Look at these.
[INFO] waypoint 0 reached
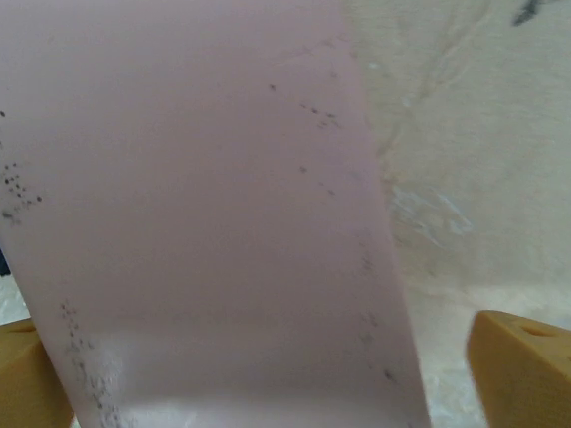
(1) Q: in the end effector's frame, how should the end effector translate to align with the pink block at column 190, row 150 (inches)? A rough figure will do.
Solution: 1 in left, 2 in up
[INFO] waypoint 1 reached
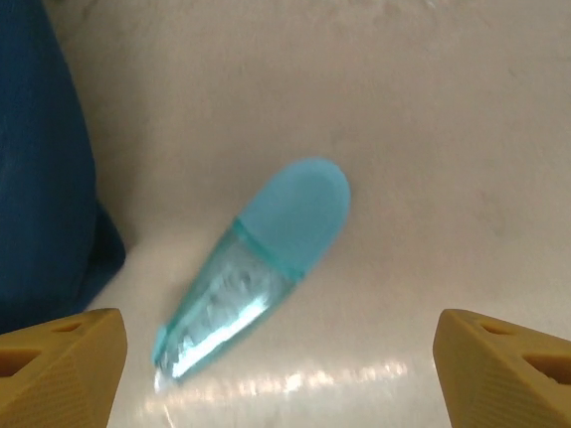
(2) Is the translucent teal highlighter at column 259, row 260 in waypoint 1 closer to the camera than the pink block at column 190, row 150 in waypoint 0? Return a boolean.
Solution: false
